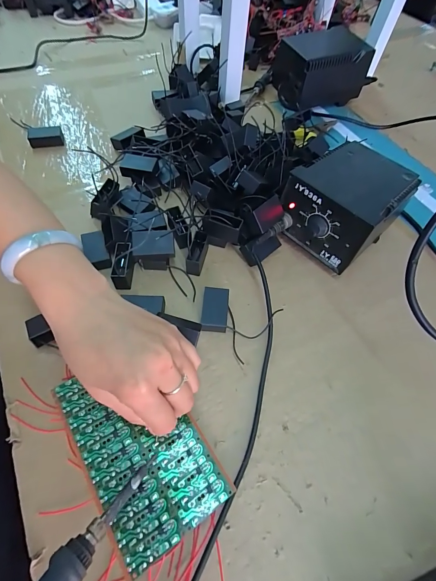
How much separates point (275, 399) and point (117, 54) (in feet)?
2.496

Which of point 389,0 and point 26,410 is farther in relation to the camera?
point 389,0

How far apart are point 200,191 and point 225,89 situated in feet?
0.931

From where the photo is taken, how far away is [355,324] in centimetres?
33.6

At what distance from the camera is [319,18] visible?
642 mm

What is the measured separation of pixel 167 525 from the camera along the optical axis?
22.3cm

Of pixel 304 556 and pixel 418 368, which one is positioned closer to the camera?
pixel 304 556

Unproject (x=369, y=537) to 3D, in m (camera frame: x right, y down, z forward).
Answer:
(0.124, 0.203, 0.238)

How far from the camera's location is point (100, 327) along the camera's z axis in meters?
0.205

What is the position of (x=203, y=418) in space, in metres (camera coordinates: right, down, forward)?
(-0.014, 0.122, 0.276)

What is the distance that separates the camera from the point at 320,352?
0.316 metres

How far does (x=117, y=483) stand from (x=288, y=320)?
0.225m

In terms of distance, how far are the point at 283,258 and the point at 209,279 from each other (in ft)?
0.339

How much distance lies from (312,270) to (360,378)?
141mm

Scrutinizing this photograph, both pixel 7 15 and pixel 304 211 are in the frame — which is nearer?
pixel 304 211

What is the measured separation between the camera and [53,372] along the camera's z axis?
288 millimetres

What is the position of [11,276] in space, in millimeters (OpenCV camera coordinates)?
(-161, -11, 226)

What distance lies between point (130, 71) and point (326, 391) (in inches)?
27.54

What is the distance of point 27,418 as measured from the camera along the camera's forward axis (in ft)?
0.866

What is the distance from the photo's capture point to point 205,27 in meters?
0.623

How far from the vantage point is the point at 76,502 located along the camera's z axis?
0.772ft

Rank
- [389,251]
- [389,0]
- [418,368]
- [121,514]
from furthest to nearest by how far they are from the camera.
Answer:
[389,0]
[389,251]
[418,368]
[121,514]

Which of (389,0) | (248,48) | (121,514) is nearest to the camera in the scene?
(121,514)
